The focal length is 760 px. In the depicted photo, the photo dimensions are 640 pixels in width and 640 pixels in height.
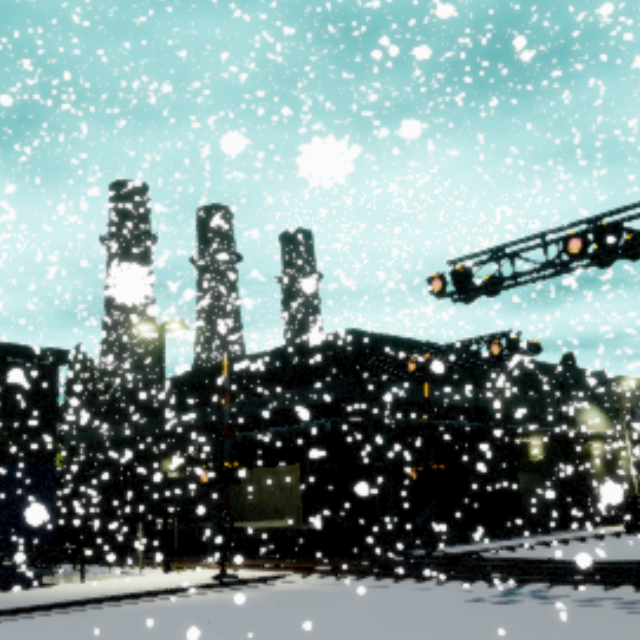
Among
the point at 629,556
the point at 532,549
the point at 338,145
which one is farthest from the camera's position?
the point at 532,549

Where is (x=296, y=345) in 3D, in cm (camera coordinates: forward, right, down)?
(4170, -154, 143)

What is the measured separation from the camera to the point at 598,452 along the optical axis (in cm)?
5658

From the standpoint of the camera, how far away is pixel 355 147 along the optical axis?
9979 millimetres

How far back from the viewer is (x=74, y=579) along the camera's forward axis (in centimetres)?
2972

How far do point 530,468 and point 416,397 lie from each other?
39.9 feet

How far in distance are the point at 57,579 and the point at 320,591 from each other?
487 inches

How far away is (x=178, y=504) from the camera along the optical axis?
39924mm

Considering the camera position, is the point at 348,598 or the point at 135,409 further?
the point at 135,409

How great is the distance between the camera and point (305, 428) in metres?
38.8

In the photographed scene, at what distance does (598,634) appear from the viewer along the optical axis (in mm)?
15165

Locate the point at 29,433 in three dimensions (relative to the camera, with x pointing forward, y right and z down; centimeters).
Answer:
(3659, -1465, 569)

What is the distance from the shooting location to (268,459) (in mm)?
42495

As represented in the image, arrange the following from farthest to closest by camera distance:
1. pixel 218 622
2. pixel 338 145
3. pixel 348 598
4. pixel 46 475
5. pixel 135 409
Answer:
1. pixel 135 409
2. pixel 46 475
3. pixel 348 598
4. pixel 218 622
5. pixel 338 145

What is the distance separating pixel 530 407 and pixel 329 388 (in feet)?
57.7

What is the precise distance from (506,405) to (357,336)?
14646mm

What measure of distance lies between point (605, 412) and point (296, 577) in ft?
129

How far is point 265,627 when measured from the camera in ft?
56.5

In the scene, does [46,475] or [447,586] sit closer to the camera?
[447,586]

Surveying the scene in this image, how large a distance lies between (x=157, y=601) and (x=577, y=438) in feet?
118

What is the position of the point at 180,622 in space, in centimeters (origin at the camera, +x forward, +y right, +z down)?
(1837, -348, 732)

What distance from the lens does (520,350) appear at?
1229 inches

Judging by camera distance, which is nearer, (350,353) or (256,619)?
(256,619)
